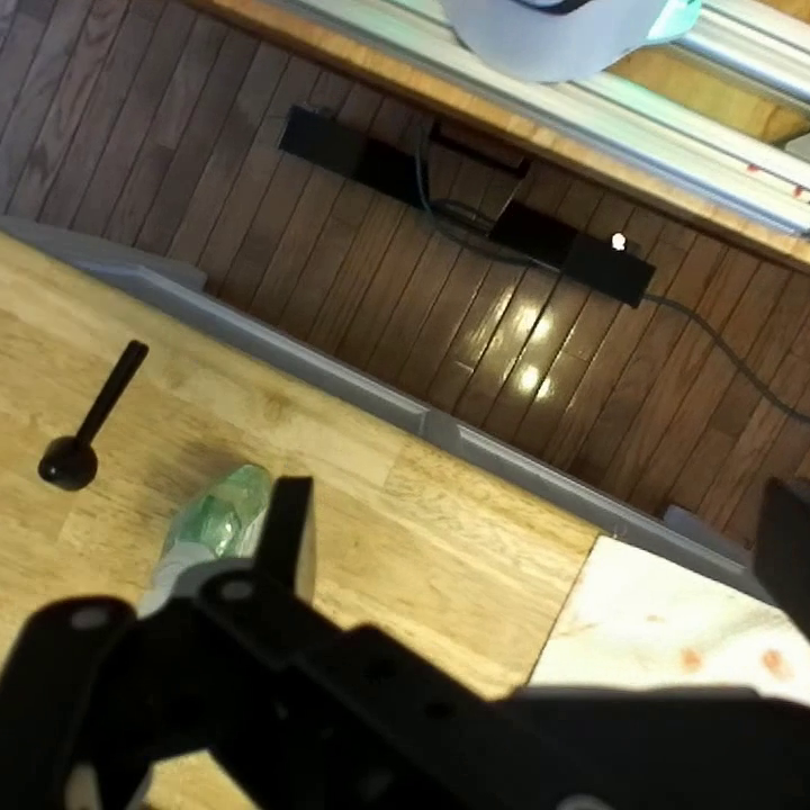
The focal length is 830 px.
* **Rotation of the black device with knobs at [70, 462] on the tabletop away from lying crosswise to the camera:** 65°
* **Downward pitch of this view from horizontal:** 86°
